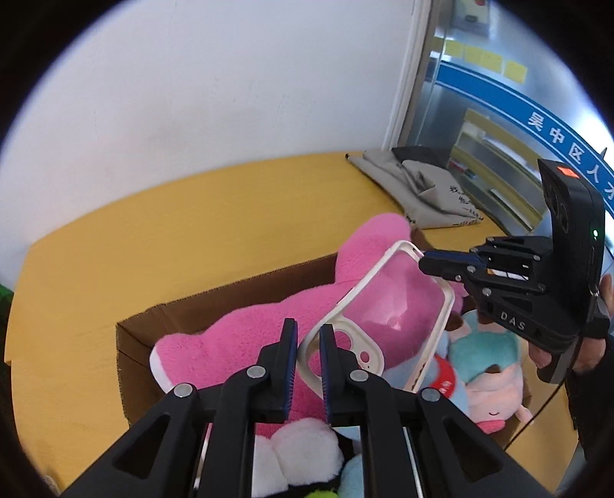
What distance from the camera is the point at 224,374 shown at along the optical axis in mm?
171

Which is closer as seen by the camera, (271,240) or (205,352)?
(205,352)

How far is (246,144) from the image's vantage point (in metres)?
0.56

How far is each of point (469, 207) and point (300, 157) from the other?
508mm

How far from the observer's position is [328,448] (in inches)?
4.65

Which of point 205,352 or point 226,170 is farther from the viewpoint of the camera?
point 226,170

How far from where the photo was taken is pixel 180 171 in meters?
0.52

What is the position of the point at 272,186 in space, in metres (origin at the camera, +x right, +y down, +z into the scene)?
(-0.084, -0.177, 0.524)

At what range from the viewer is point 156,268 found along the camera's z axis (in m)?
0.34

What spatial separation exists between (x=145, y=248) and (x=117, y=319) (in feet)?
0.50

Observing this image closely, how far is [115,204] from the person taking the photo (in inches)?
17.51

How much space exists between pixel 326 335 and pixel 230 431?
6.6cm

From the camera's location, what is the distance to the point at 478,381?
0.18m

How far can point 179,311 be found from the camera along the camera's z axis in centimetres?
23.9

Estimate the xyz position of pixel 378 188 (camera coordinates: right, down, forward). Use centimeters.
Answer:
(18.1, -19.4, 57.3)

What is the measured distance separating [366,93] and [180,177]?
59.4cm

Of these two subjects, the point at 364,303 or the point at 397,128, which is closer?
the point at 364,303

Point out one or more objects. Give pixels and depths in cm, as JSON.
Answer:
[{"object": "yellow table", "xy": [173, 226], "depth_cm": 41.0}, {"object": "pink plush", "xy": [246, 333], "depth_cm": 18.8}, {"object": "teal-and-pink plush", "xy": [487, 368], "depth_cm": 17.4}, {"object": "folded grey cloth", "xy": [418, 192], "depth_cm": 50.3}]
